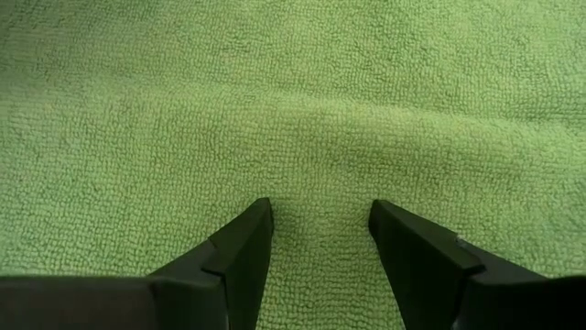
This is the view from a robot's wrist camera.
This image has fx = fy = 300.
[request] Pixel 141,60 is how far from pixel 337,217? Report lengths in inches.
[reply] 4.4 inches
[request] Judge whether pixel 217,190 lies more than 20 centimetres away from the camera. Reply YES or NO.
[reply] NO
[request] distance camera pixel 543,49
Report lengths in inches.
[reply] 5.3 inches
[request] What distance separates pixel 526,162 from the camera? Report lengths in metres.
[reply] 0.121 metres
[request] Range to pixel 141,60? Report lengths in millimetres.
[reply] 135 millimetres
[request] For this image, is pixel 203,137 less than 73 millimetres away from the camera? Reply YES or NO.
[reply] NO
